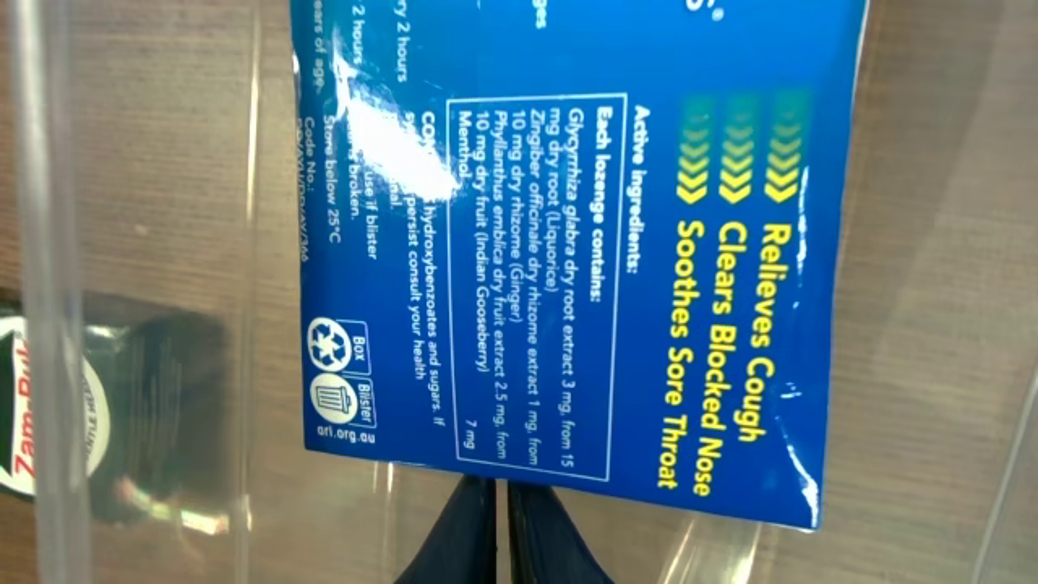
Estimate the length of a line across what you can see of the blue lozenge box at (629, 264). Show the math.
Real size ≈ 7.2 cm
Opposite edges: (302, 264), (834, 264)
Apparent size = 834 - 302 = 532 px
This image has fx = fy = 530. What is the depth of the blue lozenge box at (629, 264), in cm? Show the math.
Distance from the camera = focal length · real size / apparent size = 530 · 7.2 / 532 = 7.2 cm
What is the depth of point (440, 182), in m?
0.071
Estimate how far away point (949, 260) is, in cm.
13.4
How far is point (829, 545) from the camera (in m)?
0.150
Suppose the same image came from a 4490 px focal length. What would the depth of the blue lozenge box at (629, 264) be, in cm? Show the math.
Distance from the camera = focal length · real size / apparent size = 4490 · 7.2 / 532 = 60.8 cm
